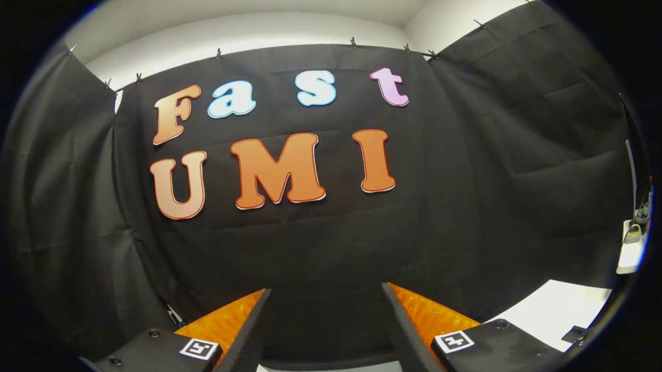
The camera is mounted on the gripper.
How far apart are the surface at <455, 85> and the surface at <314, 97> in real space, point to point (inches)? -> 38.2 in
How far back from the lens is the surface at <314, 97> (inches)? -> 41.9 in
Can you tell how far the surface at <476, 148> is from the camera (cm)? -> 106.0 cm
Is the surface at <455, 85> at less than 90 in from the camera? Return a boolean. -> true
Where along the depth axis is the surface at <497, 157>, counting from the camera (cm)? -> 94.6 cm
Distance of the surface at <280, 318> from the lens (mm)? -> 855 mm
